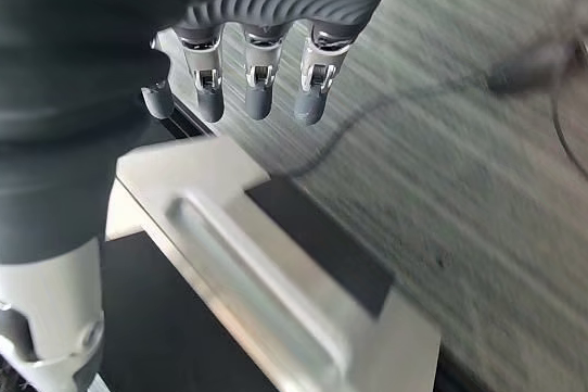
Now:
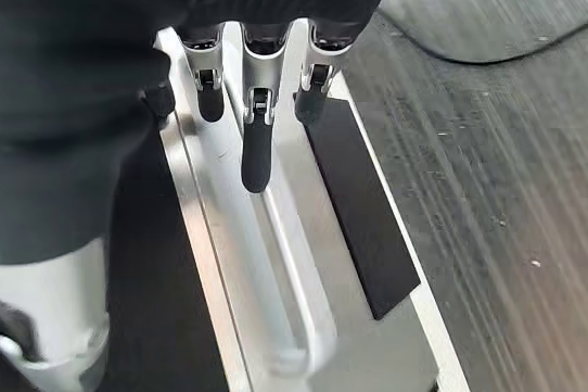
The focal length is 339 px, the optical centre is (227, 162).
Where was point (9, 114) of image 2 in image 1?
on the gripper
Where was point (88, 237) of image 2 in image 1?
on the gripper
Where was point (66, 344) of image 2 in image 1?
on the gripper
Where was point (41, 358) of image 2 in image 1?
on the gripper
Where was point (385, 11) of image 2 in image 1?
[243, 142]
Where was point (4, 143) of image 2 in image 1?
on the gripper
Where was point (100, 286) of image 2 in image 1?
on the gripper
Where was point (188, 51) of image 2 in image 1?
on the gripper
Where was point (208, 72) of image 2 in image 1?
on the gripper
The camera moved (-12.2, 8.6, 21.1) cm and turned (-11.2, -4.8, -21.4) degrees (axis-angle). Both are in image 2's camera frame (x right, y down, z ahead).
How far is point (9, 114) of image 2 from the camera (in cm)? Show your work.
In image 1: it moves with the camera, so can't triangulate
Depth by eye: about 5.1 cm
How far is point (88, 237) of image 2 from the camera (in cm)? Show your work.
In image 1: it moves with the camera, so can't triangulate
Depth by eye: about 6.7 cm
